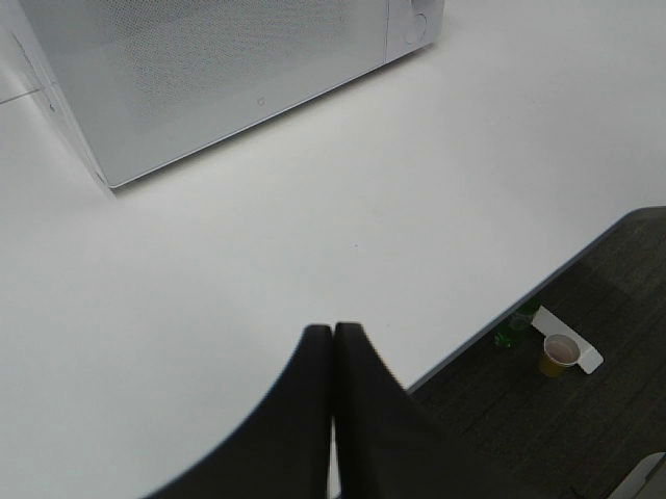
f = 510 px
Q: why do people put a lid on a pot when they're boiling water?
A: a lid traps the heat so the water boils faster.
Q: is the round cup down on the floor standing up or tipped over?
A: it looks like it's standing upright.
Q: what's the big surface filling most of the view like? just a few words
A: a smooth white tabletop
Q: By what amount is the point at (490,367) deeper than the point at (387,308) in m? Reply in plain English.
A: It's 0.762 m farther away.
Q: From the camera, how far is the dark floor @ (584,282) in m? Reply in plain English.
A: The depth is 1.336 m.
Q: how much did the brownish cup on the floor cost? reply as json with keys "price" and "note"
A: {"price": null, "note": "can't tell the price from a photo"}
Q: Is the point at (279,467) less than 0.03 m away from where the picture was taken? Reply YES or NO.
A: NO
